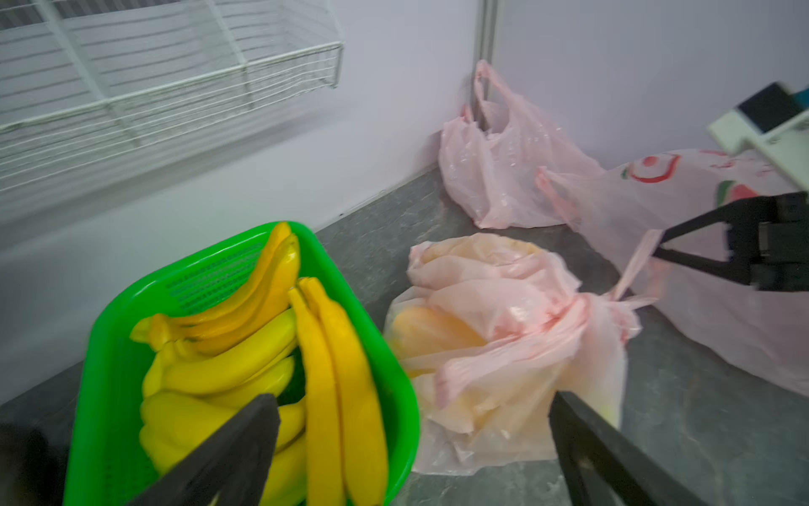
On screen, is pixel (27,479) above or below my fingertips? below
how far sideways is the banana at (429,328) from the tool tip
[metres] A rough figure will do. right by 0.02 m
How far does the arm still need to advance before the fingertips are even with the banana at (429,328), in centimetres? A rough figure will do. 17 cm
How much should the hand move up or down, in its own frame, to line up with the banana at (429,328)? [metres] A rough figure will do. down by 0.11 m
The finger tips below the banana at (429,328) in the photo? yes
